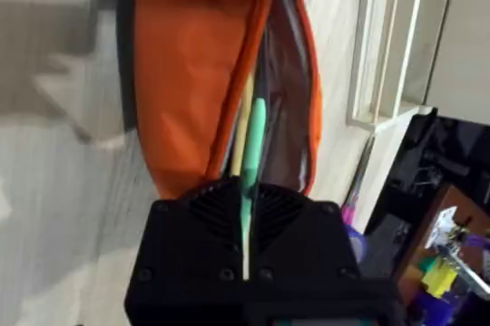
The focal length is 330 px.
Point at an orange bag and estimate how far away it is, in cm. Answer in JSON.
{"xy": [193, 42], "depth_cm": 17.9}
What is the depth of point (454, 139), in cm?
213.4
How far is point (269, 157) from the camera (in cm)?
25.2
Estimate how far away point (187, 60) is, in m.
0.18
